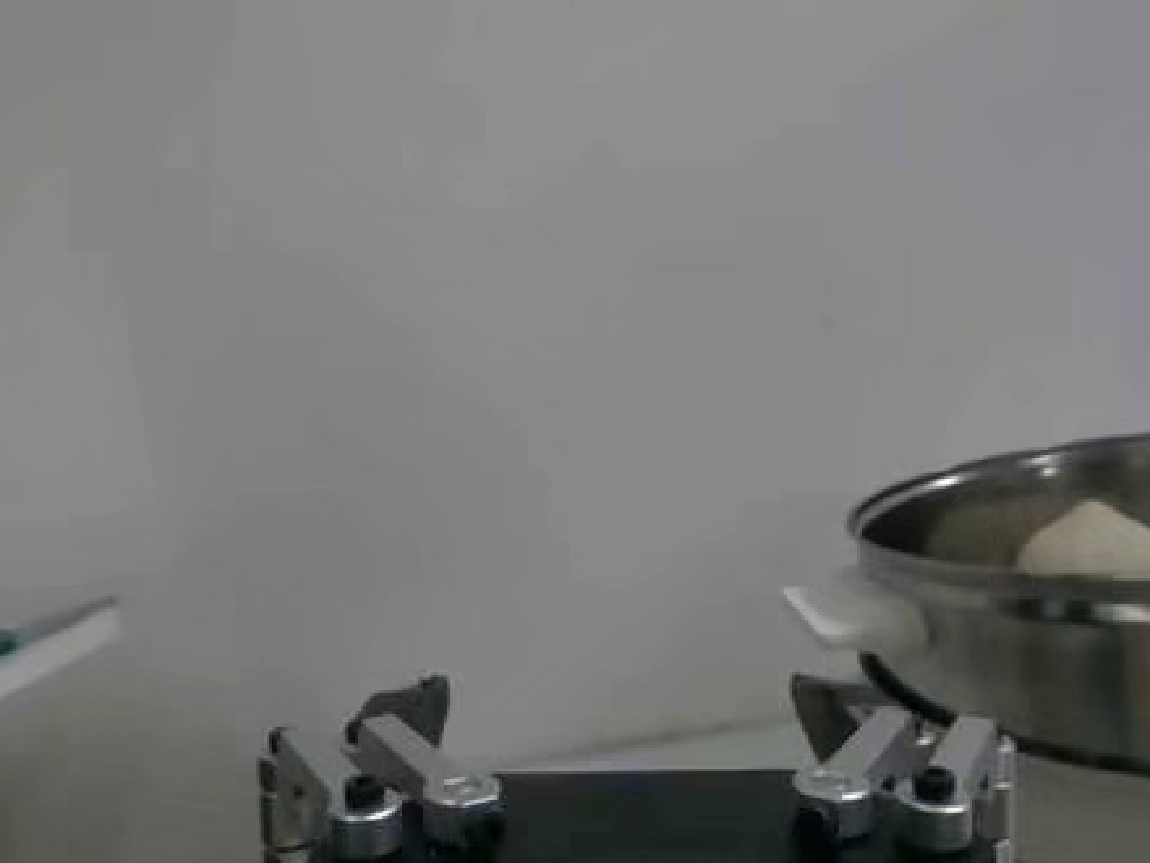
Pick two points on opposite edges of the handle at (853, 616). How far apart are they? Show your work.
True size: about 4.2 cm
Opposite edges: (811, 632), (902, 600)
Size in the image = sqrt((902 - 811)^2 + (632 - 600)^2) = 96 px
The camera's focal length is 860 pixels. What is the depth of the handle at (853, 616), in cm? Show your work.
Depth = focal length * true size / size in the image = 860 * 4.2 / 96 = 37.6 cm
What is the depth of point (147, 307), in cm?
64.3
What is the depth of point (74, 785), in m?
0.70
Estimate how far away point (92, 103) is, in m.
0.62
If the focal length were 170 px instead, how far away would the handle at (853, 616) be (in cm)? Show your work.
Depth = focal length * true size / size in the image = 170 * 4.2 / 96 = 7.4 cm
